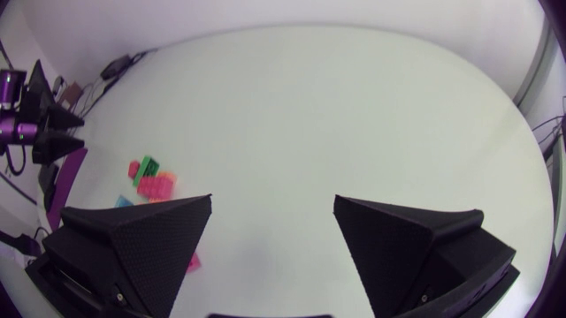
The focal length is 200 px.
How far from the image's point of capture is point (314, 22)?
0.546m

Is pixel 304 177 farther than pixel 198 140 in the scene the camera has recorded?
No

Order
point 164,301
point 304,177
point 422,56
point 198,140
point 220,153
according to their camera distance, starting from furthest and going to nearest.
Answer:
point 422,56, point 198,140, point 220,153, point 304,177, point 164,301

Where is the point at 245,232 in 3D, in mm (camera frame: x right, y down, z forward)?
(-40, 111, 249)

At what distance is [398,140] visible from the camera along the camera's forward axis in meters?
0.277

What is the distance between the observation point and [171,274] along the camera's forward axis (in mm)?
63

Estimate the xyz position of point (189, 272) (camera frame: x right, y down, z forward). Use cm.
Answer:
(-12.1, 17.4, 22.6)

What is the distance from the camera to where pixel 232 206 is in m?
0.274

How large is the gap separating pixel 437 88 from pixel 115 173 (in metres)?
0.759

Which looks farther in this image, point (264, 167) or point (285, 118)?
point (285, 118)

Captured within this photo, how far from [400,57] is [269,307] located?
1.841 feet

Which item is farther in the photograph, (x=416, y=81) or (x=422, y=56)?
(x=422, y=56)

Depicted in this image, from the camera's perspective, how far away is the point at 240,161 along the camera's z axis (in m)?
0.314

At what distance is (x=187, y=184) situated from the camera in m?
0.310

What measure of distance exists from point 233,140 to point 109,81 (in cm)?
100.2

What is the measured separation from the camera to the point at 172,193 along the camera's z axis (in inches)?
12.05

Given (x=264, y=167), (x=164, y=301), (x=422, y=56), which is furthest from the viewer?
(x=422, y=56)

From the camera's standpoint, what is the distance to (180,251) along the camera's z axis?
0.074 m

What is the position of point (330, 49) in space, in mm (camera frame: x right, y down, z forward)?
(137, -250, 448)

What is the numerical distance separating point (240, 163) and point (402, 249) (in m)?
0.279

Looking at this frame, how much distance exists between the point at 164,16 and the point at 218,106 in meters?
0.620

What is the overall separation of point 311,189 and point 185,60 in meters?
0.593

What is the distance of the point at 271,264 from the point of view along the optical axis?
22.0 centimetres
